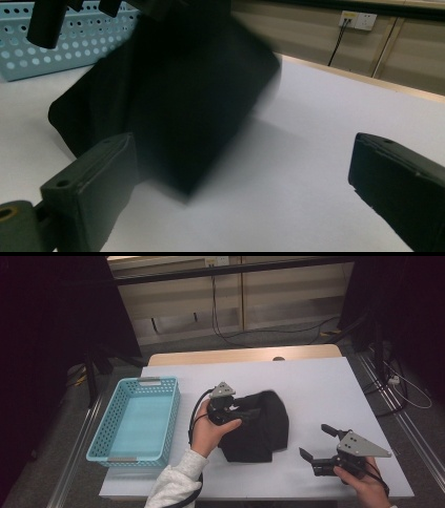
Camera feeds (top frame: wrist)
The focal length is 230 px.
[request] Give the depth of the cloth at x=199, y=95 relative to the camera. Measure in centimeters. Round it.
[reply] About 19 cm
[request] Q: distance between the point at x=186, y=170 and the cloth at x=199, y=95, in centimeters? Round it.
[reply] About 6 cm
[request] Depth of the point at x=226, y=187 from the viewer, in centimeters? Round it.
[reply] About 19 cm
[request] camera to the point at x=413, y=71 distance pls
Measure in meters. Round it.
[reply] About 1.21 m
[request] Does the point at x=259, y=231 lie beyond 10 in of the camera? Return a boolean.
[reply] False
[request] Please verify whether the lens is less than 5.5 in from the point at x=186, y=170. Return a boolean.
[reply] False
